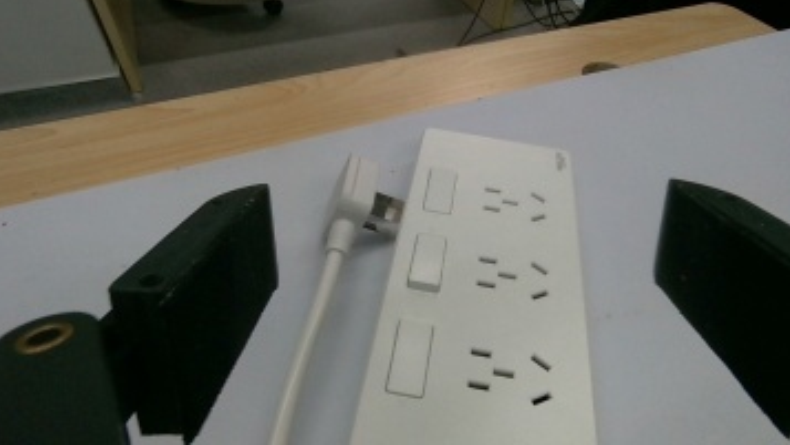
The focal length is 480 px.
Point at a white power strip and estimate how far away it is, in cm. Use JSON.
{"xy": [479, 377], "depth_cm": 17.9}
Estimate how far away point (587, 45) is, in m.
0.452
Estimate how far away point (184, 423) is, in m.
0.069
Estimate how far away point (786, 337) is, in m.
0.070
